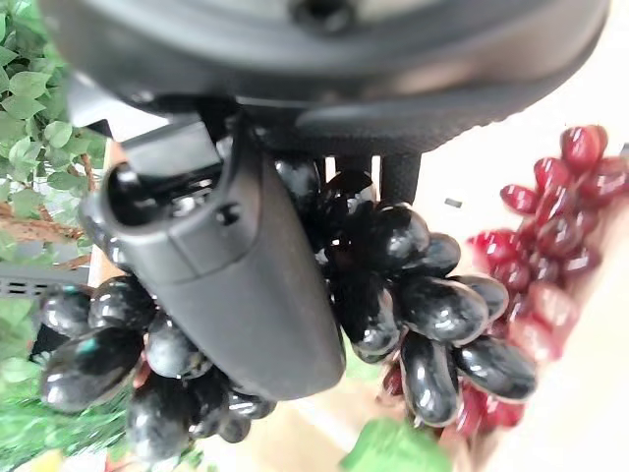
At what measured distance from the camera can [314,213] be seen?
0.10 m

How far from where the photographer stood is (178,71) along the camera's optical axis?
0.04 m

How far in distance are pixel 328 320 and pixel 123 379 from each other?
0.06 meters

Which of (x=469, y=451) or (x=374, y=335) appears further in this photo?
(x=469, y=451)

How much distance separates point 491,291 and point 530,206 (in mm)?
109

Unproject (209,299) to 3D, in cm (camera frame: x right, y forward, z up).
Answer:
(-2.1, 6.1, -1.2)

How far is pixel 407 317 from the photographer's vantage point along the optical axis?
90 mm

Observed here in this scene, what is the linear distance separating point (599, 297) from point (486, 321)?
11.9cm

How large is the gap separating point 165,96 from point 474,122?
0.184ft

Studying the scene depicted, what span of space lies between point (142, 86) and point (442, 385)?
103 mm

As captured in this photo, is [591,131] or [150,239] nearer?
[150,239]

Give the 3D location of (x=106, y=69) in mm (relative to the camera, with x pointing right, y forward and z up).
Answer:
(-31, 45, 26)

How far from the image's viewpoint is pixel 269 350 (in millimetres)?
73

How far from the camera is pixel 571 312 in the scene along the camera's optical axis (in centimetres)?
15.5

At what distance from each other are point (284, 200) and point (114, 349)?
62 mm

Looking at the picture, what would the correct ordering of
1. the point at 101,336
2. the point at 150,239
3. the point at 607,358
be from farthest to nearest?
the point at 607,358
the point at 101,336
the point at 150,239

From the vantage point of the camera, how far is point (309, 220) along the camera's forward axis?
0.321ft

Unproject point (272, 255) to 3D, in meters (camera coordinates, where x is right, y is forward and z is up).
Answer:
(-0.008, 0.062, -0.003)

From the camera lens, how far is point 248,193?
5.4 centimetres

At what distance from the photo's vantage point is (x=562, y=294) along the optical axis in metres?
0.16

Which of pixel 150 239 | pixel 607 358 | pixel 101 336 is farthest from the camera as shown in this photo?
pixel 607 358

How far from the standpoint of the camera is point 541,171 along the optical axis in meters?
0.17

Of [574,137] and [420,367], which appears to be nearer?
[420,367]
